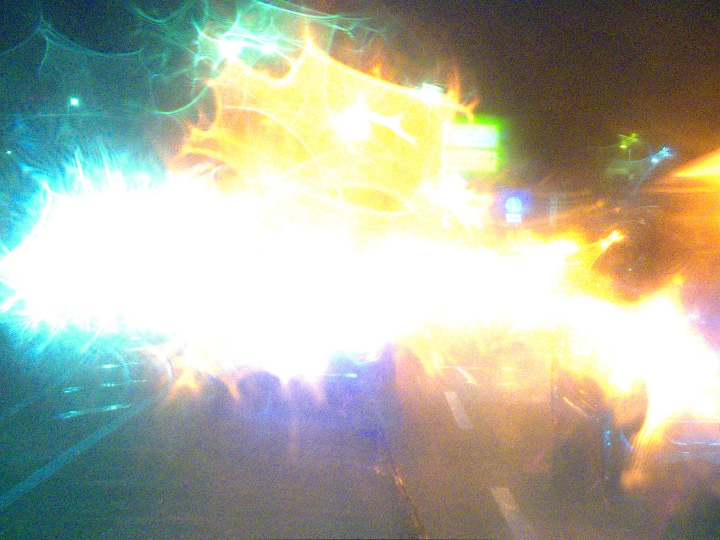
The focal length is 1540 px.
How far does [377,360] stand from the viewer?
1439 cm

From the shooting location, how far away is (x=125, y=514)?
8502 millimetres

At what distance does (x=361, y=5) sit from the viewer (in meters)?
61.2

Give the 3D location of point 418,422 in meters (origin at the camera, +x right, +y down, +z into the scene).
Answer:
(0.54, 1.41, 14.31)

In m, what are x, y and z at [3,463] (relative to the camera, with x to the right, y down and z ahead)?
(-2.41, 1.30, 10.44)

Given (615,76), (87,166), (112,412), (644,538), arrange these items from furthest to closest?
(87,166) > (615,76) > (112,412) > (644,538)

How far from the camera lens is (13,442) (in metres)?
11.4

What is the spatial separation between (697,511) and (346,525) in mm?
1928

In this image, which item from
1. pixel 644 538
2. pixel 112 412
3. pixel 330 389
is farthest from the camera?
pixel 330 389

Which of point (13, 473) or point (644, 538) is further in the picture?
point (13, 473)

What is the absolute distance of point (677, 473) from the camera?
26.4 feet

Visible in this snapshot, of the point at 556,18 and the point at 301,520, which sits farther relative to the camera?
the point at 556,18

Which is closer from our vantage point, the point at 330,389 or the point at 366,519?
the point at 366,519

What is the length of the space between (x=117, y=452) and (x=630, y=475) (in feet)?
12.7

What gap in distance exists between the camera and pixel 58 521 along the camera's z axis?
819 centimetres

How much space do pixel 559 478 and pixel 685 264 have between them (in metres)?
2.33

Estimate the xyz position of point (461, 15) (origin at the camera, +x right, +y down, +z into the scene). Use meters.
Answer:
(4.01, -10.06, 61.19)

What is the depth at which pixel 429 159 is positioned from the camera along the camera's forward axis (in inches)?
2436

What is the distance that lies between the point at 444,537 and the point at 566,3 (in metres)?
54.6

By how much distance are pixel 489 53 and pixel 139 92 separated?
3590 cm

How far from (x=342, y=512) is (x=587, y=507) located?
1408 millimetres

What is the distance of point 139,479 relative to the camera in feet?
32.0

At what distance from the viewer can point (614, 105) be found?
61166 mm
